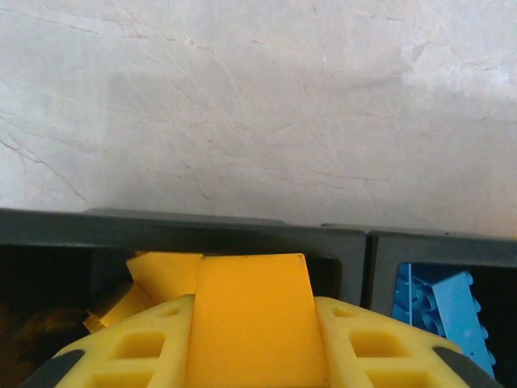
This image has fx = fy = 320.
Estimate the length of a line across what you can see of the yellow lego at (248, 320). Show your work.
Physical size ≈ 3.0 cm
Endpoints: (192, 320), (318, 320)
Size in pixels = 318 - 192 = 126 px
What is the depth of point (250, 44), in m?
0.17
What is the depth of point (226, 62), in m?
0.17
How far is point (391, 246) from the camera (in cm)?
10.2
